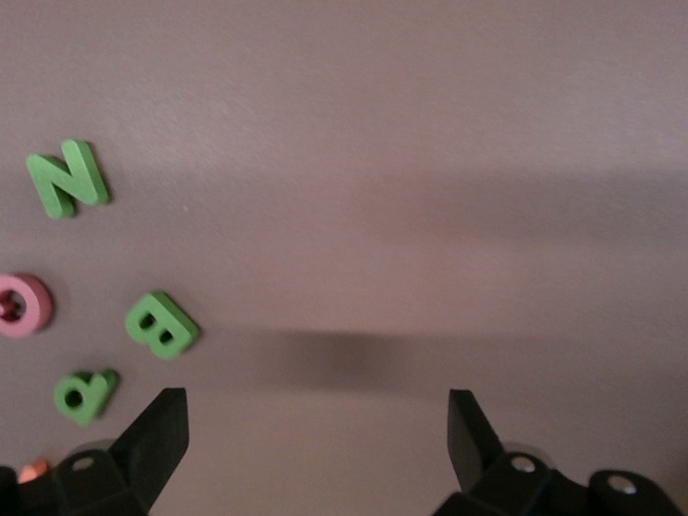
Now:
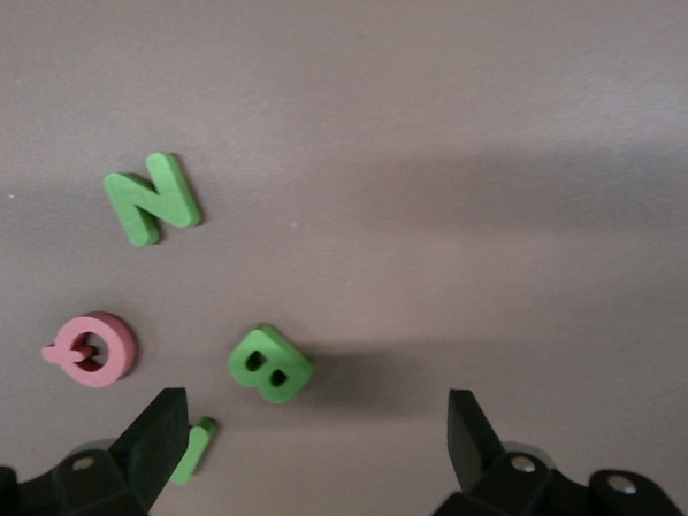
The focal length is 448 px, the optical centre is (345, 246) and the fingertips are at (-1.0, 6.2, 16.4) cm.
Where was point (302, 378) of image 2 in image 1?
[186, 338]
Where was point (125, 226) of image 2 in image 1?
[43, 201]
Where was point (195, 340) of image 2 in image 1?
[100, 301]
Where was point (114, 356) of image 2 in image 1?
[31, 311]
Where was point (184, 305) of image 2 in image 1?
[92, 270]
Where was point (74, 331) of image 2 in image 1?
out of view
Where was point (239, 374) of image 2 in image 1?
[134, 331]
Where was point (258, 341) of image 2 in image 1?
[150, 305]
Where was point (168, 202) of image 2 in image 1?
[79, 182]
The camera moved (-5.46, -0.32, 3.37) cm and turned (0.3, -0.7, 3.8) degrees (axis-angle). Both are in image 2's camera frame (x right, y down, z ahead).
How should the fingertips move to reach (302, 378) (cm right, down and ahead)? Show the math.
Match in image 1: (186, 338)
Lens distortion: small
Without the rotation = (186, 338) rotated by (-0.3, 0.7, -3.8) degrees = (198, 350)
Disparity in x = 198 − 302 = -104 px
Pixels from centre = 198 − 345 = -147 px
Depth = (focal length × move right − pixels from centre × move ahead) / disparity = (448 × (-5.46) − (-147) × 3.37) / (-104) = (-2446.08 − (-495.39)) / (-104) = -1950.69 / (-104) = 18.8 cm
Right of the camera = (x − centre x) × depth / focal length = (302 − 345) × 18.8 / 448 = -1.8 cm
Down from the camera = (y − centre y) × depth / focal length = (378 − 246) × 18.8 / 448 = 5.5 cm
Offset = (right, down, depth) − fingertips = (-1.8, 5.5, 18.8) − (-1.0, 6.2, 16.4) = (-0.8, -0.7, 2.4) cm
Is that point where the fingertips would close? no
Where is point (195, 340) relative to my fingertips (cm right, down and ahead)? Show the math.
Match in image 1: (100, 301)
Lens distortion: small
Without the rotation = (100, 301) rotated by (-0.3, 0.7, -3.8) degrees = (111, 319)
Disparity in x = 111 − 195 = -84 px
Pixels from centre = 111 − 345 = -234 px
Depth = (focal length × move right − pixels from centre × move ahead) / disparity = (448 × (-5.46) − (-234) × 3.37) / (-84) = (-2446.08 − (-788.58)) / (-84) = -1657.5 / (-84) = 19.7 cm
Right of the camera = (x − centre x) × depth / focal length = (195 − 345) × 19.7 / 448 = -6.6 cm
Down from the camera = (y − centre y) × depth / focal length = (340 − 246) × 19.7 / 448 = 4.1 cm
Offset = (right, down, depth) − fingertips = (-6.6, 4.1, 19.7) − (-1.0, 6.2, 16.4) = (-5.6, -2.1, 3.3) cm
Is that point where the fingertips would close? no
